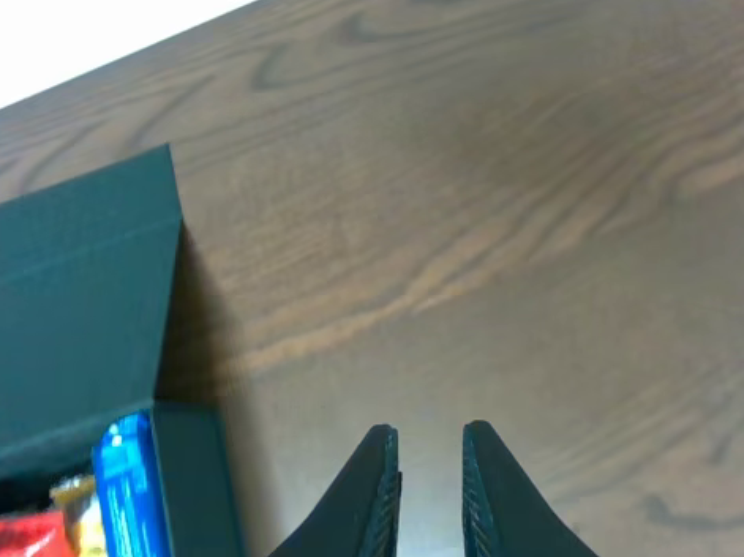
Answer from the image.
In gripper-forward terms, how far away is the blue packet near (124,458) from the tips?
16.3 cm
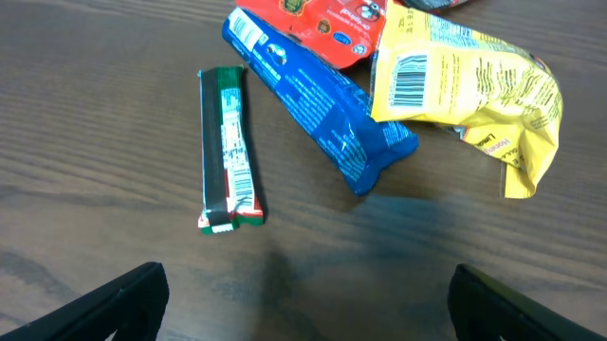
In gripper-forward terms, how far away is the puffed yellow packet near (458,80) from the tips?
11.3 cm
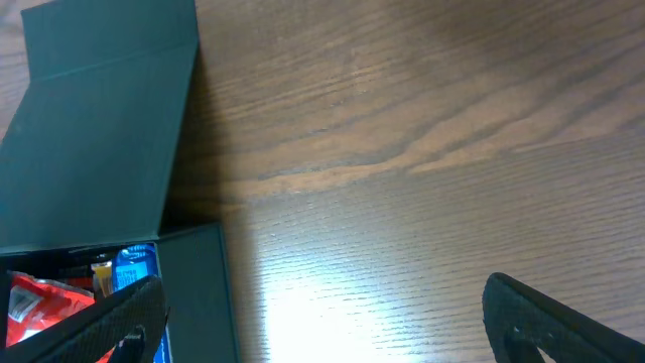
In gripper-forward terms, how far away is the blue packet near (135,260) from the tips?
10.7 cm
